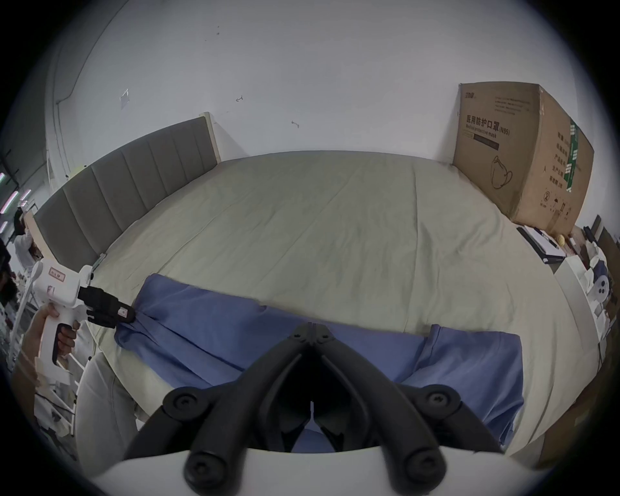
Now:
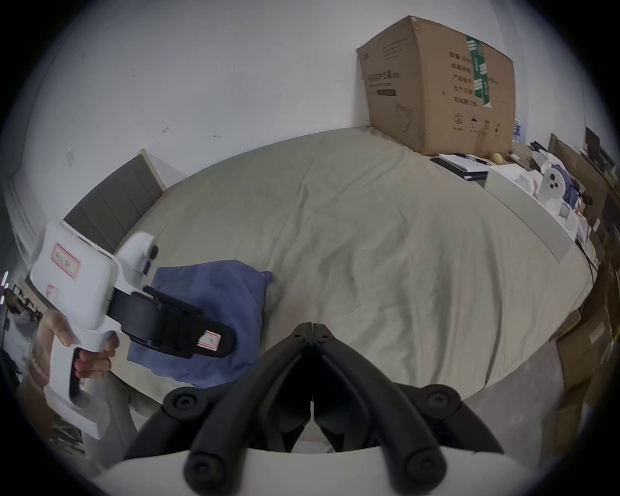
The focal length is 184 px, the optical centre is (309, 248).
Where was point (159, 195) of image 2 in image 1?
[212, 165]
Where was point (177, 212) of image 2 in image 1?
[243, 196]
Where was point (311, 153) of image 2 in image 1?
[408, 181]
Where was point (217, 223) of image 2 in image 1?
[312, 235]
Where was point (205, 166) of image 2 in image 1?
[272, 151]
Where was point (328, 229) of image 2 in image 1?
[459, 294]
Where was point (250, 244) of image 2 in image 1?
[375, 287]
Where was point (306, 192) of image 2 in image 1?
[425, 234]
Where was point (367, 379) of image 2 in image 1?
on the gripper
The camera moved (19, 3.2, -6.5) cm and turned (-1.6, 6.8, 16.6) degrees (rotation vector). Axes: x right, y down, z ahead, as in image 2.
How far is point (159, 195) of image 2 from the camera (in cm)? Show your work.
Same point in image 1: (212, 165)
Lens distortion: too large to triangulate
Depth ≈ 101.3 cm
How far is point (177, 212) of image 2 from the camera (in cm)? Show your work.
Same point in image 1: (243, 196)
Lens distortion: too large to triangulate
Depth ≈ 57.8 cm
